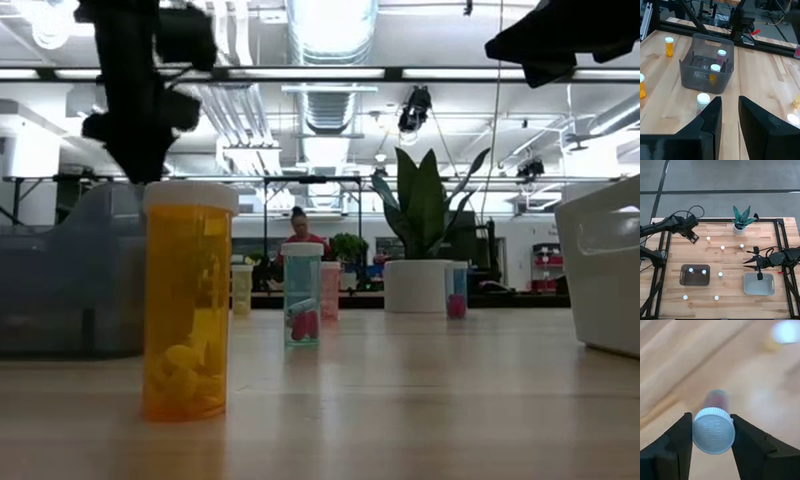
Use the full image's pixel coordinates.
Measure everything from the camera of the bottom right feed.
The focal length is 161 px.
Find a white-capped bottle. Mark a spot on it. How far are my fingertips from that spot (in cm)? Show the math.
Where the fingertips would meet: at (711, 420), depth ≈ 11.0 cm
White-capped bottle: at (713, 431), depth ≈ 9.0 cm
Ahead = object depth - fingertip depth = 9.0 - 11.0 = -2.0 cm
Right of the fingertips ≈ 0.0 cm
Down from the fingertips ≈ 0.3 cm
Distance = √(ahead² + right² + down²) = √((-2.0)² + 0.0² + 0.3²) = 2.0 cm
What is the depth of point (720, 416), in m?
0.088
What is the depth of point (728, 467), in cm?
25.9
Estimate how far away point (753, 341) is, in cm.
24.5
